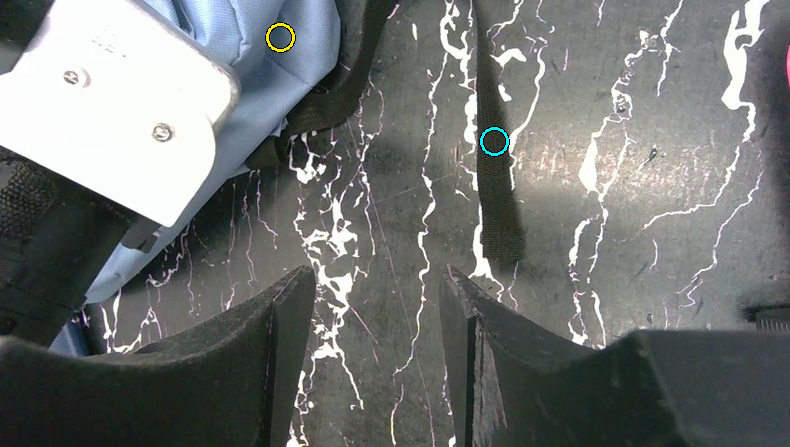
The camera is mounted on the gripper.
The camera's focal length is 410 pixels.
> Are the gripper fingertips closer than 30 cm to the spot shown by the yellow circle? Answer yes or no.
yes
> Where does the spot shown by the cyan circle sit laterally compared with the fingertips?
Roughly 6.7 cm to the right for the spot shown by the cyan circle.
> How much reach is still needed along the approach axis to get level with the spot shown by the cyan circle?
10.8 cm forward.
